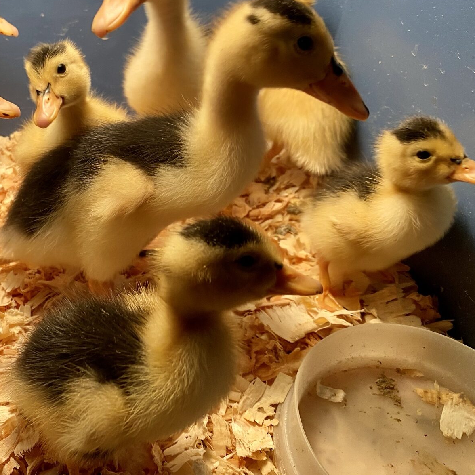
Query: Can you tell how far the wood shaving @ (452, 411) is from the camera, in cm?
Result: The camera is 28 centimeters from the wood shaving @ (452, 411).
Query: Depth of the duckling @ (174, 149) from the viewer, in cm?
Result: I'd estimate 28 centimeters.
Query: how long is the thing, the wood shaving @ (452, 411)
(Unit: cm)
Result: Roughly 3 centimeters at its longest.
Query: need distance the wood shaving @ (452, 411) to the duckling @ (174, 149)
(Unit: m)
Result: My estimate is 0.15 meters.
